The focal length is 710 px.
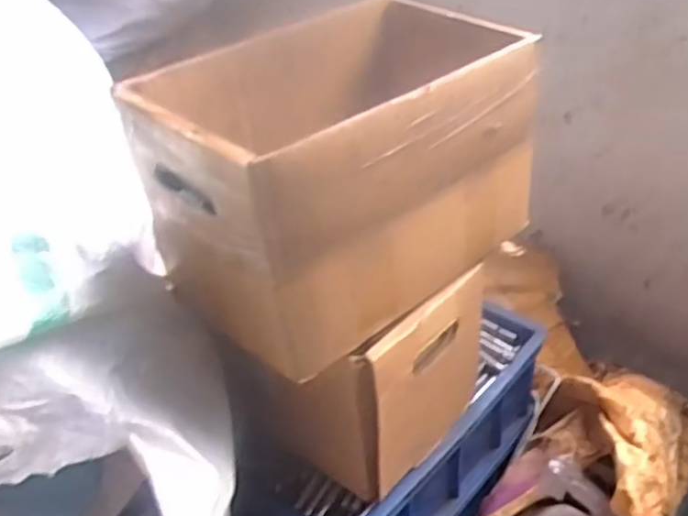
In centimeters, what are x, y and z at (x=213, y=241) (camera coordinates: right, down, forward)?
(-9.2, -1.1, 53.8)

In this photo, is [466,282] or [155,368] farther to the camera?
[466,282]

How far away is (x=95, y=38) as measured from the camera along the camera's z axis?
4.014 feet

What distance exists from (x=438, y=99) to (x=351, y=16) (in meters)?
0.194

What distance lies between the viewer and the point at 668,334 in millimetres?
1110

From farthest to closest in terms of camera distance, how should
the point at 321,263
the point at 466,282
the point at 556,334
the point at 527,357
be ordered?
the point at 556,334 → the point at 527,357 → the point at 466,282 → the point at 321,263

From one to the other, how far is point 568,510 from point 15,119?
2.602 feet

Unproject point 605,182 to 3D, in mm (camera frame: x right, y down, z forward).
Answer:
(421, -122, 1091)

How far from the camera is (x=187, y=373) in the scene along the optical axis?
2.132ft

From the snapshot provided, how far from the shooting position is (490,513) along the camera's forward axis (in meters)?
0.873

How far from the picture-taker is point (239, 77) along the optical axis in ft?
2.108

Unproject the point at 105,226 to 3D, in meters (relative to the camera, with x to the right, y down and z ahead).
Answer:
(-0.278, -0.035, 0.909)

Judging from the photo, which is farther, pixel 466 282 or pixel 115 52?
pixel 115 52

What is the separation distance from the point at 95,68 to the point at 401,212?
584mm

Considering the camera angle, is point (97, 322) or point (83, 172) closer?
point (97, 322)

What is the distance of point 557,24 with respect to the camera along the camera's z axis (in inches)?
40.44

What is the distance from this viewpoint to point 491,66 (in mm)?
572

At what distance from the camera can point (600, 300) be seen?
1197 millimetres

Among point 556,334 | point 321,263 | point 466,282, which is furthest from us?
point 556,334

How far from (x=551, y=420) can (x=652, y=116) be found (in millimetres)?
467

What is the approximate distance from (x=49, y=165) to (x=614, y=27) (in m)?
0.745

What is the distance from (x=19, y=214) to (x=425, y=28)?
0.468 meters

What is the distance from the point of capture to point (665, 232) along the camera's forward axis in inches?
41.65
